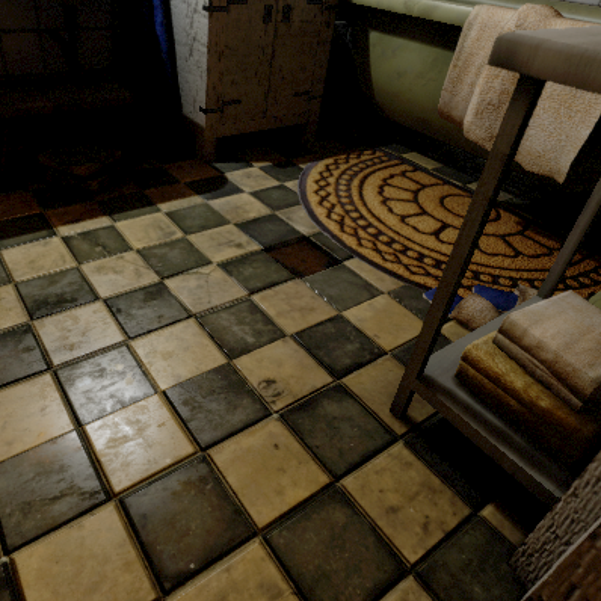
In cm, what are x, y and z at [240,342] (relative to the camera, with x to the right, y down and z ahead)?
(-18, 12, 140)

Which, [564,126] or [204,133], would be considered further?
[204,133]

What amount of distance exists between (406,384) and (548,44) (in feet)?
2.49

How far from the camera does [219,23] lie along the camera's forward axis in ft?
6.48

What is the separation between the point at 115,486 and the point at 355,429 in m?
0.57

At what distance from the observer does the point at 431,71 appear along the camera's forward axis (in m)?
2.27

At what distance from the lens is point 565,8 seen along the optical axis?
246cm

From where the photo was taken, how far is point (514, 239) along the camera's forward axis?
2.13 metres

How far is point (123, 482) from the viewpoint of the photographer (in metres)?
1.01

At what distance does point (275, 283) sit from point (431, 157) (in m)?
1.57

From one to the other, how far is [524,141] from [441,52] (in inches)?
25.0

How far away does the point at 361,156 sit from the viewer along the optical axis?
2.66m

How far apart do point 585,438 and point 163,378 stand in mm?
917

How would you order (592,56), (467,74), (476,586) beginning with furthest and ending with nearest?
1. (467,74)
2. (476,586)
3. (592,56)

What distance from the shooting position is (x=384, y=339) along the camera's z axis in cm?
151

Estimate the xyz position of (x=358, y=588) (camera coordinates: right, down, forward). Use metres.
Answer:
(0.10, 0.53, 0.95)

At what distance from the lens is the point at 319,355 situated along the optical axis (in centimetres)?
141

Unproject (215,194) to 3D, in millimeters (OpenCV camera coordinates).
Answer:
(-387, -478, 2087)

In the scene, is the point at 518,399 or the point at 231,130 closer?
the point at 518,399

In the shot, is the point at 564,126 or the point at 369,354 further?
the point at 564,126

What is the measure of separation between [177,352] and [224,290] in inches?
12.4

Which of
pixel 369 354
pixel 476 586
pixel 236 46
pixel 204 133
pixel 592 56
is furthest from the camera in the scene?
pixel 204 133

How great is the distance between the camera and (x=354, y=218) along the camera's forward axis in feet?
6.84
